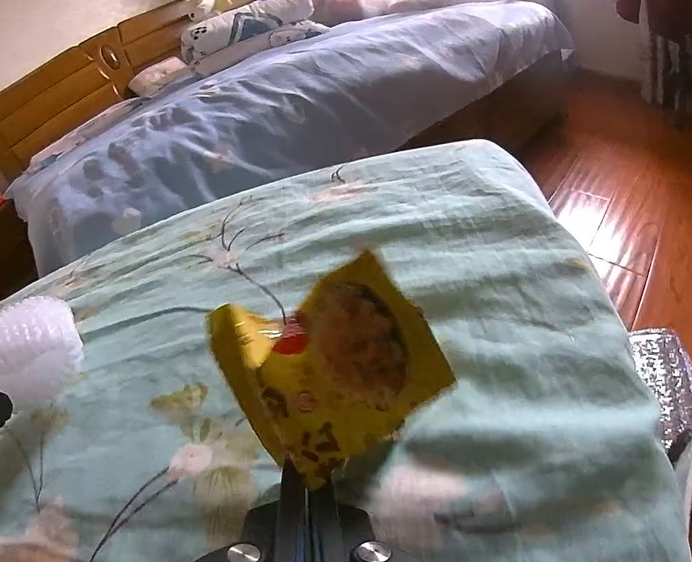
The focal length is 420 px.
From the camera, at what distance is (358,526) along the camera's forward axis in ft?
0.268

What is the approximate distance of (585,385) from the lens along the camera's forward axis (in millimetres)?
129

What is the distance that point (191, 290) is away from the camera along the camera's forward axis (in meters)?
0.247

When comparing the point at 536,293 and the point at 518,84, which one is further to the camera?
the point at 518,84

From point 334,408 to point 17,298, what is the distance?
0.473 metres

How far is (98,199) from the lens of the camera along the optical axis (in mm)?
450

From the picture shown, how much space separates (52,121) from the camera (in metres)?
1.808

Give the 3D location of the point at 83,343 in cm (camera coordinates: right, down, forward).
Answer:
(-18.1, 3.6, 24.5)

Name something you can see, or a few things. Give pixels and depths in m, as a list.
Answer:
- green floral bedspread (527, 305): 0.164 m
- creased yellow snack wrapper (338, 367): 0.102 m

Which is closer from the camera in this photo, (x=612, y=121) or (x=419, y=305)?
(x=419, y=305)

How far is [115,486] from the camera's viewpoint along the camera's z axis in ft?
0.474

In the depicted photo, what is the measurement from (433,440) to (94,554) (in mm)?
144

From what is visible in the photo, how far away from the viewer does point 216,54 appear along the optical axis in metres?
1.539

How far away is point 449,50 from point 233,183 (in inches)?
25.00

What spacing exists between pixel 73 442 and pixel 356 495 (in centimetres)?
16.0

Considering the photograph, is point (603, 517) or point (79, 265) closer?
point (603, 517)

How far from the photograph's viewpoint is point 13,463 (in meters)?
0.174

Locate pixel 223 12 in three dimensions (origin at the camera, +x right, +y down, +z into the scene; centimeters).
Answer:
(-48.2, -122.3, 150.7)
